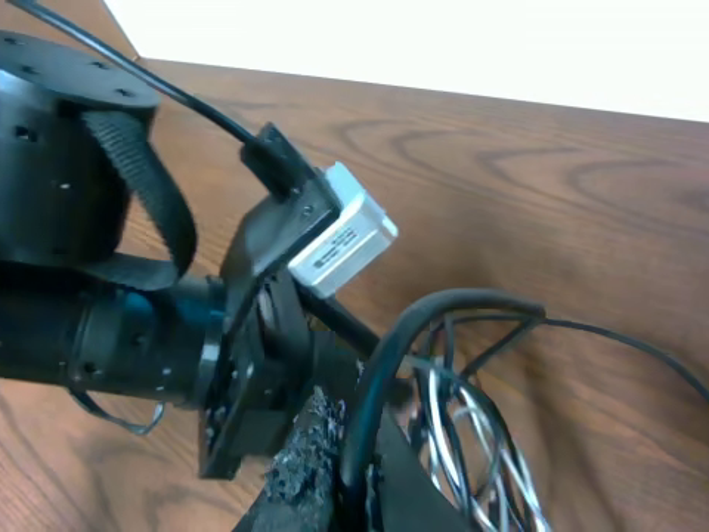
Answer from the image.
Which has more distance from the camera: the spot at [248, 448] or the spot at [420, 185]?
Answer:
the spot at [420, 185]
Give me the range from the camera to the spot at [154, 448].
Answer:
0.445 metres
Range to the spot at [6, 89]?
Answer:
0.128 metres
